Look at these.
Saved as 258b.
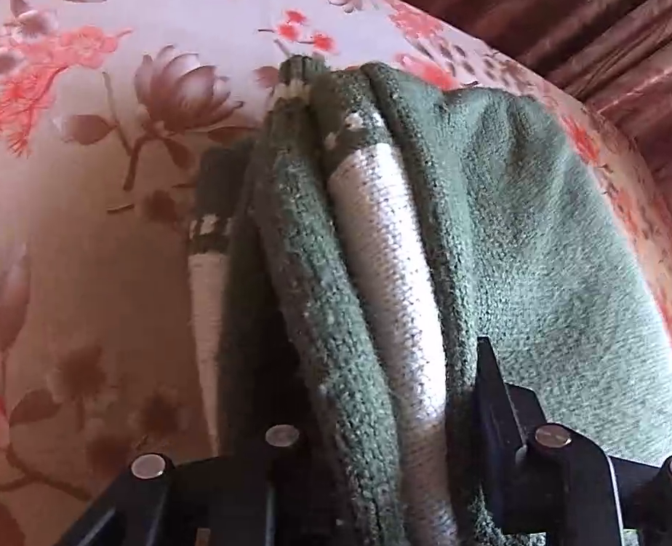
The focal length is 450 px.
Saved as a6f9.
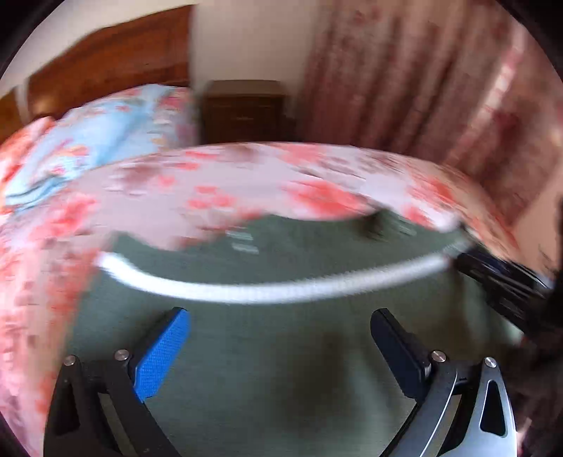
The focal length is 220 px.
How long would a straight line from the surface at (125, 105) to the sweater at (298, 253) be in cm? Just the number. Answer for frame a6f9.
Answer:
94.2
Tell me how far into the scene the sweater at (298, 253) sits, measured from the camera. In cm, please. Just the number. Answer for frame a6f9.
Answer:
15.4
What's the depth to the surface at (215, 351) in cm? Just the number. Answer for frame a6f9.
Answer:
10.8
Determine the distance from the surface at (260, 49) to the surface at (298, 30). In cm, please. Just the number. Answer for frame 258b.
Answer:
3.9
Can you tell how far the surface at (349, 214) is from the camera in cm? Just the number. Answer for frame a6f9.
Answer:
20.6
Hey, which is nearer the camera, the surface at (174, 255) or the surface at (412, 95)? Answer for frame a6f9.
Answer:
surface at (174, 255)
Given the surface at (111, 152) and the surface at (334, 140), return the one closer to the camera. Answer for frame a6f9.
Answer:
surface at (111, 152)
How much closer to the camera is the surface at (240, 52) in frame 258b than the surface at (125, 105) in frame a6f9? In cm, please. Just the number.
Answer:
35.4
